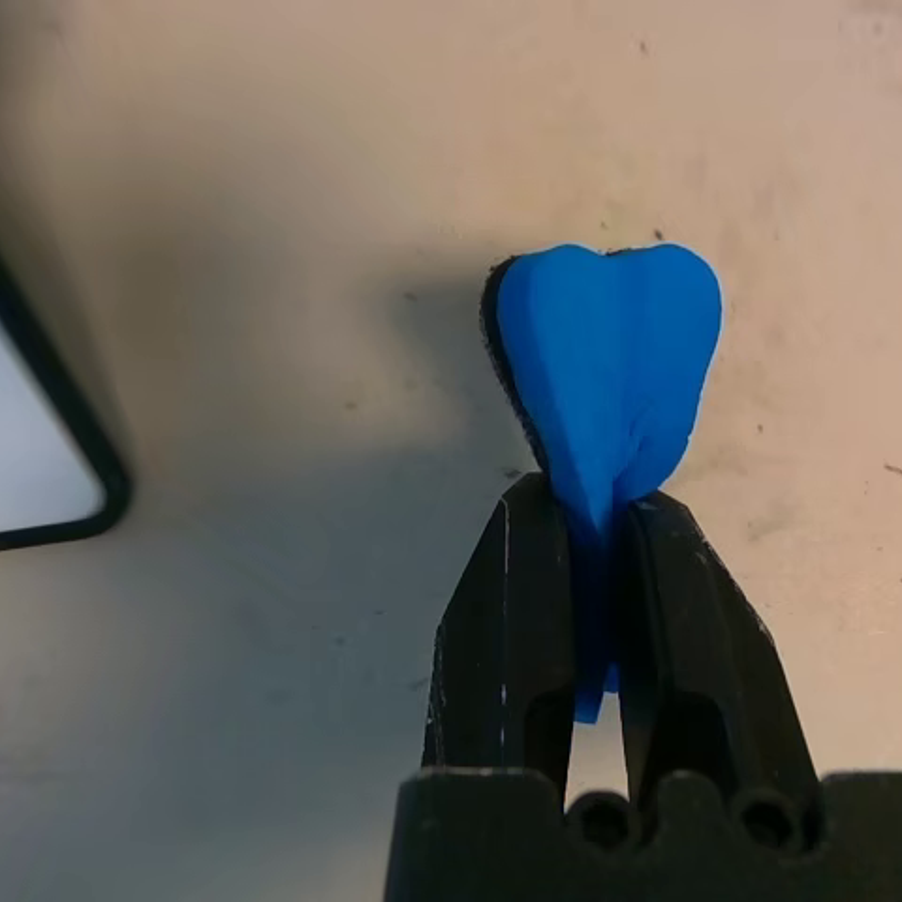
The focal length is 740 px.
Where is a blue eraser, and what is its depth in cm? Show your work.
Location: (606, 337)
Edge pixels: (606, 254), (606, 677)
Size in pixels = 677 - 254 = 423 px
Actual size ≈ 6.2 cm
Distance = focal length · actual size / size in pixels = 740 · 6.2 / 423 = 10.8 cm
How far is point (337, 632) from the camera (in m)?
0.142
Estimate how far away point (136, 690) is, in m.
0.145
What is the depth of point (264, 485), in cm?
14.5
